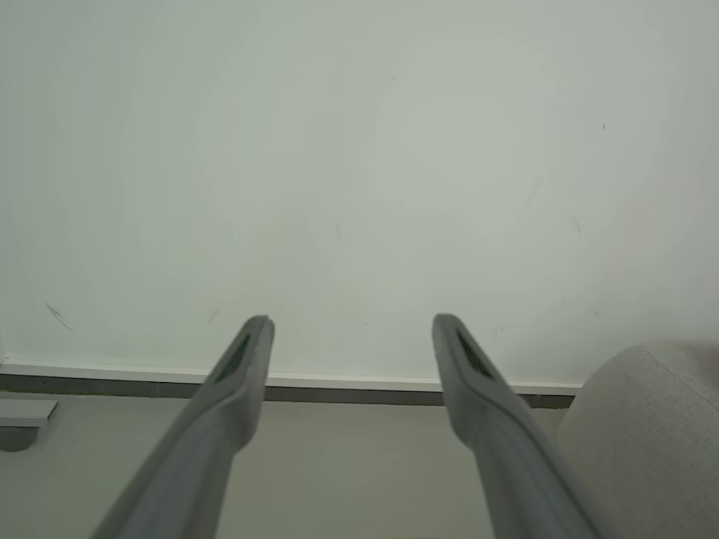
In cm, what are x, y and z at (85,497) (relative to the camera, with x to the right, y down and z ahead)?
(-40.9, 34.0, 54.1)

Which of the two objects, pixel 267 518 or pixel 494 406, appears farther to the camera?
pixel 267 518

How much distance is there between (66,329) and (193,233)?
301 mm

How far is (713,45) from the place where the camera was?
0.635 metres

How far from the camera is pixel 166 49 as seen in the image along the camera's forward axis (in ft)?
1.746

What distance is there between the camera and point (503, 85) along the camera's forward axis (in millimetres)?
617

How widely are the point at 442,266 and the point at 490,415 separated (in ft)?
2.180

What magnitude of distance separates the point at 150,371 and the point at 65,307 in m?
0.182

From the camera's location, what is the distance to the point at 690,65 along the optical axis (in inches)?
25.32

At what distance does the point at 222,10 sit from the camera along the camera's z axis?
0.525 metres

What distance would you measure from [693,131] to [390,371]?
27.01 inches

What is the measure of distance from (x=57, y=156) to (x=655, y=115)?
3.071 ft

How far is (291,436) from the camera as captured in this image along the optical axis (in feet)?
2.371

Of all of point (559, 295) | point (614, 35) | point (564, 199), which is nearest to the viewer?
point (614, 35)

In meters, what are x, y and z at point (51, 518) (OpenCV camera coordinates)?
(-0.436, 0.352, 0.504)

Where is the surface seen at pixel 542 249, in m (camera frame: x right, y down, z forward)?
(0.335, -0.035, 0.743)

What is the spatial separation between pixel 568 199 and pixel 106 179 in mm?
754

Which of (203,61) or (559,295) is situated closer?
(203,61)

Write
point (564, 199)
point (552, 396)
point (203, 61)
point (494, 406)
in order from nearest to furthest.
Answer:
point (494, 406) < point (203, 61) < point (564, 199) < point (552, 396)

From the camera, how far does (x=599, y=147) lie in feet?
2.227

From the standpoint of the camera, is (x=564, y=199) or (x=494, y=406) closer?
(x=494, y=406)

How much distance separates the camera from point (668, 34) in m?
0.620

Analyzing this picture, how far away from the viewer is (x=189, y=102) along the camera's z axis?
22.07 inches
